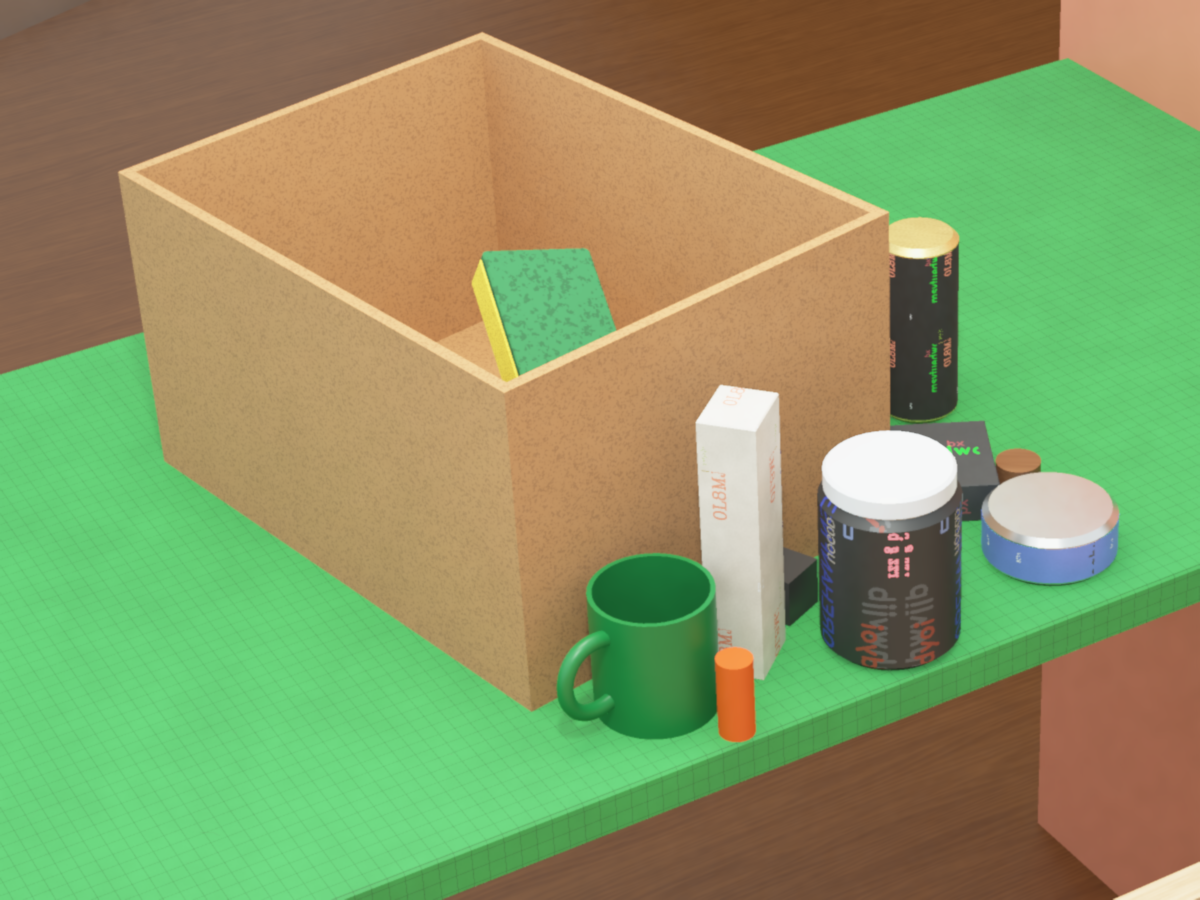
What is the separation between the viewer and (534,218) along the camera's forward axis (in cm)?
205.4

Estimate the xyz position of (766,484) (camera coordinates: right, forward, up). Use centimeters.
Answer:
(9.6, 167.7, -2.0)

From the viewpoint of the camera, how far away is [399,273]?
2.052 m

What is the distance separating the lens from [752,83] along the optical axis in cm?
445.5

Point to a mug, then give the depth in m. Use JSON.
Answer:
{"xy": [647, 659], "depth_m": 1.659}

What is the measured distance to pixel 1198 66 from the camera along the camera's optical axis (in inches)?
90.78

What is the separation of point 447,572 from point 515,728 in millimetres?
103

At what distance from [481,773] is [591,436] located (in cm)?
20.4

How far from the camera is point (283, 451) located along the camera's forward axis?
1841mm

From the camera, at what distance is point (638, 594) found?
1.722 metres

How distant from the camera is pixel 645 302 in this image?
198.7cm

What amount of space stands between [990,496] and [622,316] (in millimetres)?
322

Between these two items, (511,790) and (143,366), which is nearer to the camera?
(511,790)

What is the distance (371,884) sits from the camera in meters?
1.594

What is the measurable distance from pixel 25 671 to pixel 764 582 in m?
0.461

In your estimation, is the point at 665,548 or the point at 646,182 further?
the point at 646,182

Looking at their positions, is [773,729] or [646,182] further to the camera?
[646,182]

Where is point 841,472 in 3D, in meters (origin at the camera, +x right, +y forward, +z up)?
(0.141, 1.696, -0.013)
